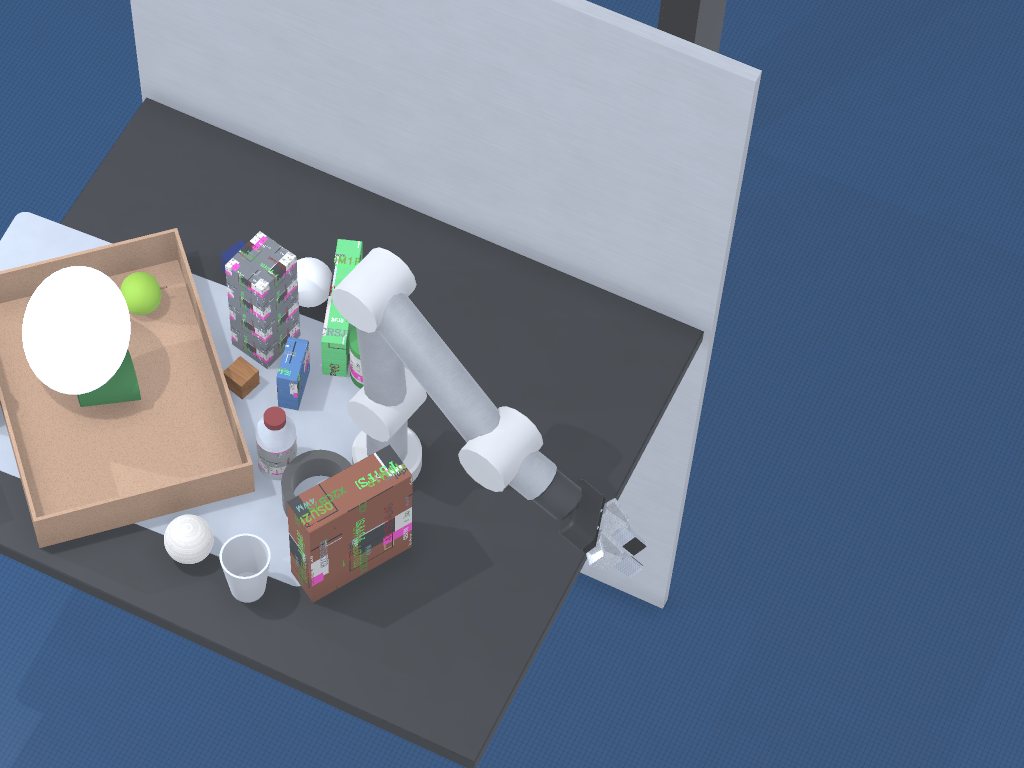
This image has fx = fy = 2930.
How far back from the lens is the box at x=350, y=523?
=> 380 cm.
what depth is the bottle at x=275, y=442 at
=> 394 cm.
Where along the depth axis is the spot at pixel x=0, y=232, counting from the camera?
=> 526 cm.
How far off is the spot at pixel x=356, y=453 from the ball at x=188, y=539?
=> 27 cm.
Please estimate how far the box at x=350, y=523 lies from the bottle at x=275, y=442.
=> 20 cm.
